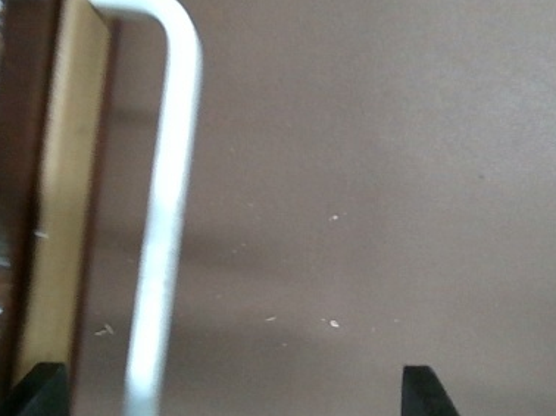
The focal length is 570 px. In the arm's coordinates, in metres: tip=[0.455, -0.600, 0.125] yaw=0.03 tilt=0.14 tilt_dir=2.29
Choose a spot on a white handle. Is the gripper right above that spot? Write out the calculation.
White handle: at (168, 188)
Where the gripper would land: (273, 304)
Gap right in the picture ≈ -0.014 m
Gap up in the picture ≈ 0.059 m
Picture right, in the arm's axes = (cos(yaw), sin(yaw)) = (cos(0.03), sin(0.03)) = (1.000, 0.030)
Picture up, in the arm's axes = (-sin(yaw), cos(yaw)) = (-0.030, 1.000)
Move = gap right · picture right + gap up · picture up = -0.014 · (1.000, 0.030) + 0.059 · (-0.030, 1.000) = (-0.016, 0.059) m
New position = tip + move = (0.455, -0.600) + (-0.016, 0.059) = (0.439, -0.541) m
Length of the move = √((-0.016)² + 0.059²) = 0.061 m
Lined up (within 0.02 m)? 0.061 ≥ 0.02, so no
